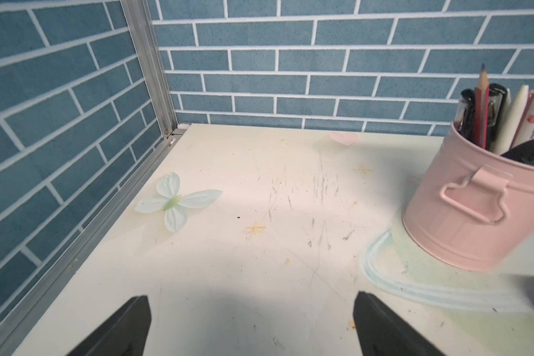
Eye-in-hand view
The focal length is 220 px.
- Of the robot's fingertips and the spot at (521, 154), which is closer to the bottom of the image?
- The robot's fingertips.
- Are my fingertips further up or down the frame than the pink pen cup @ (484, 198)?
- Down.
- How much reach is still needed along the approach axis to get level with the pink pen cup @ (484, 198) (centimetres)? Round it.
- Approximately 9 cm.
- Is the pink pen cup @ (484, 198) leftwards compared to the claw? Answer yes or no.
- no
